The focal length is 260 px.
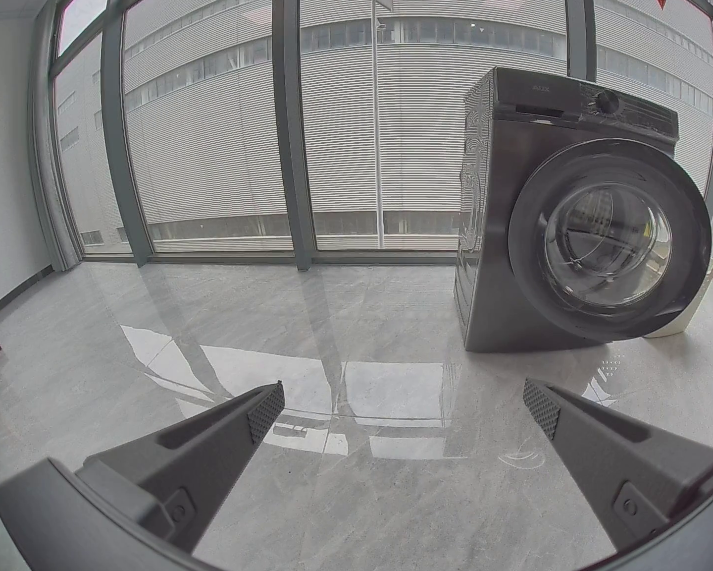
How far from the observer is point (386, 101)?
1052 mm

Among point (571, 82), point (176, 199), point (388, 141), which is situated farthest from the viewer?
point (176, 199)

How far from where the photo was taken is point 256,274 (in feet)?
4.818

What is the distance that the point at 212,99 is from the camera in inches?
45.85

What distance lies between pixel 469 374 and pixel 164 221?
83.99 inches

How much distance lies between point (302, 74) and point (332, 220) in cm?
81.1

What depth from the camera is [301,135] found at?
1.197 m

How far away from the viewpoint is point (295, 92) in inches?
41.46

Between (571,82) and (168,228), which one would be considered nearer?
(571,82)

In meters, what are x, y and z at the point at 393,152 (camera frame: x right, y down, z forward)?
(0.173, -0.667, 1.182)

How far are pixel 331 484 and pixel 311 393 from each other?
0.280m

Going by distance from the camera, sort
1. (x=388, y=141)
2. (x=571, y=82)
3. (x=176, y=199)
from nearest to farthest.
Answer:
(x=571, y=82)
(x=388, y=141)
(x=176, y=199)

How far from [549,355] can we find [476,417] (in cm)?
37.3

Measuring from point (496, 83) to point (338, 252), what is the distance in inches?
47.40

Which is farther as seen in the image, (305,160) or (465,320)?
(305,160)

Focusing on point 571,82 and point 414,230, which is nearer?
point 571,82

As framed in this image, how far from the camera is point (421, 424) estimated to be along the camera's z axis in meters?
0.627

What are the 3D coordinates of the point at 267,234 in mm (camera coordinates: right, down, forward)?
(-562, -306, 1565)

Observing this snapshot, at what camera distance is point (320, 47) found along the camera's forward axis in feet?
3.147

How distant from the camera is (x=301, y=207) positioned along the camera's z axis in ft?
4.314

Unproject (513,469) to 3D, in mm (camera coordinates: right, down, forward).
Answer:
(345, 448, 467)

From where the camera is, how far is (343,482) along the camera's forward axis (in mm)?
527

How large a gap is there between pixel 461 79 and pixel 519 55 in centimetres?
33.5
